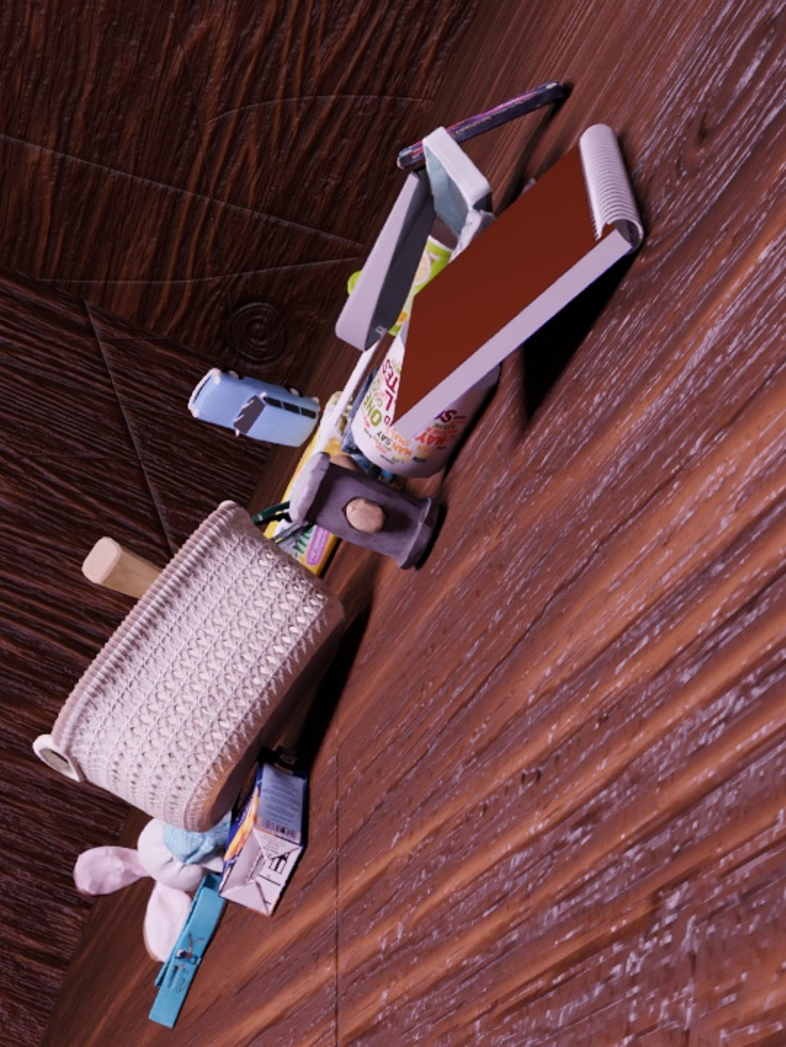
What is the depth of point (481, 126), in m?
1.168
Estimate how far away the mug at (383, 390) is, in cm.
95.1
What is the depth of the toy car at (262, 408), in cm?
141.7
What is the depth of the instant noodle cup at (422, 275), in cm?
135.1
